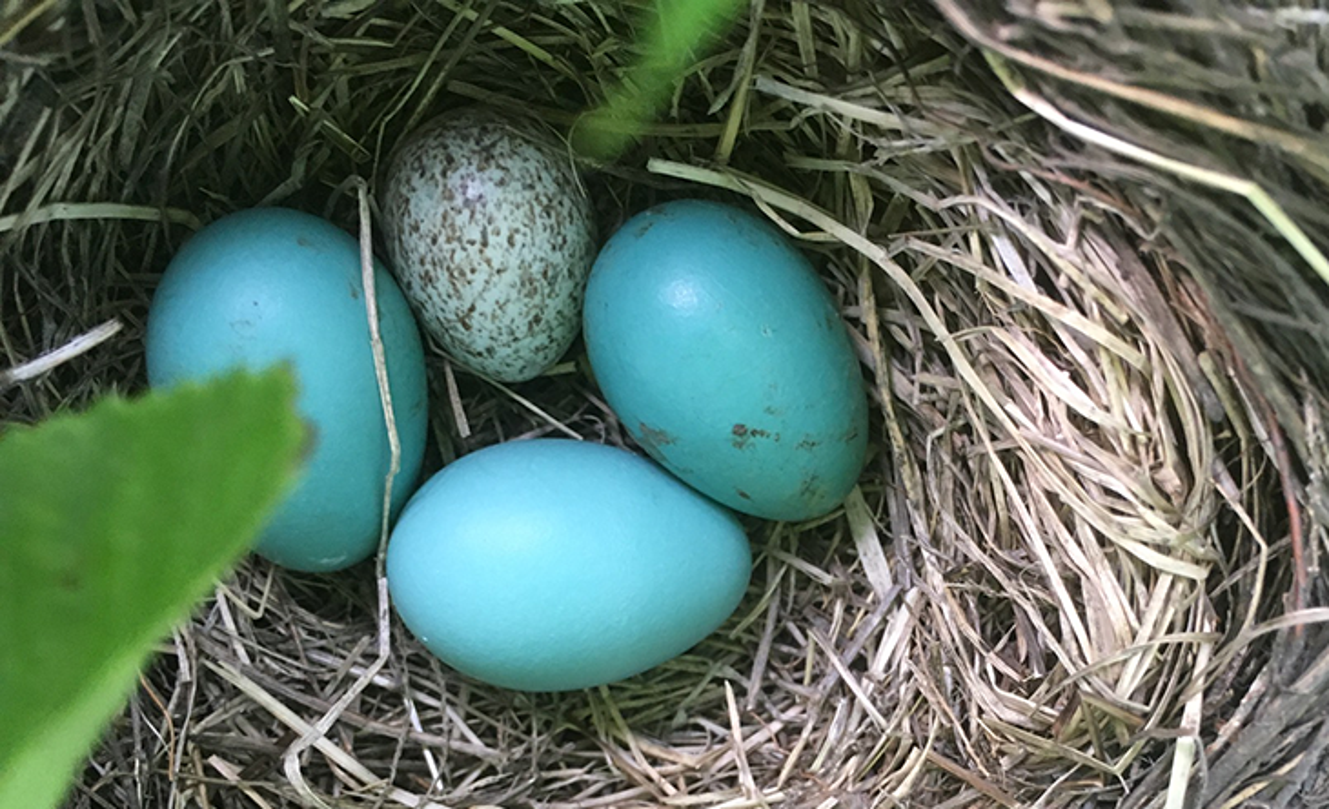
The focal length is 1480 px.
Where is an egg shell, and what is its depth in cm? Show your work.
Location: (328, 358)
Edges: (230, 215), (375, 547)
Span in the image = sqrt((375 - 230)^2 + (547 - 215)^2) = 362 px
Actual span ≈ 2.8 cm
Distance from the camera = focal length * actual span / span in the image = 1480 * 2.8 / 362 = 11.4 cm
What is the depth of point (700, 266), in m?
0.11
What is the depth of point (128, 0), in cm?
10.1
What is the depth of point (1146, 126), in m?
0.09
